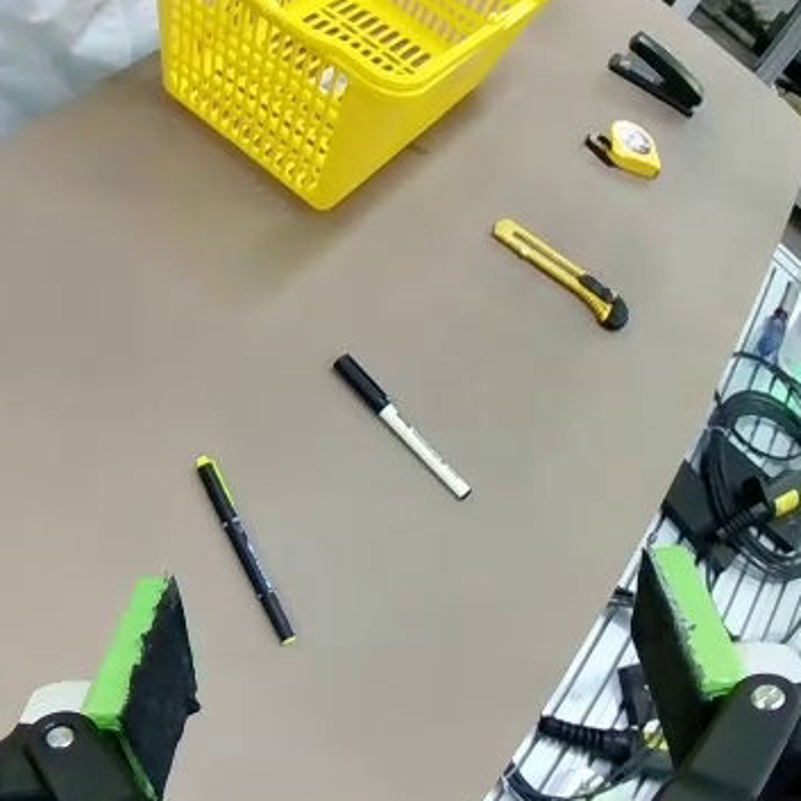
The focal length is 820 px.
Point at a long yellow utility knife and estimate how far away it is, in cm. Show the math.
Pixel: (611, 314)
Endpoints: (502, 221), (626, 323)
Apparent size = √((626 − 502)² + (323 − 221)²) = 161 px
Physical size ≈ 14.6 cm
Depth = focal length × physical size / apparent size = 820 × 14.6 / 161 = 74.4 cm
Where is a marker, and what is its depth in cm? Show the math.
Pixel: (348, 371)
Endpoints: (338, 358), (464, 495)
Apparent size = √((464 − 338)² + (495 − 358)²) = 186 px
Physical size ≈ 13.7 cm
Depth = focal length × physical size / apparent size = 820 × 13.7 / 186 = 60.4 cm
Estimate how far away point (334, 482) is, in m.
0.567
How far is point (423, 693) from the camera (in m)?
0.513
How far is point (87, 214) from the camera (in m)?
0.606
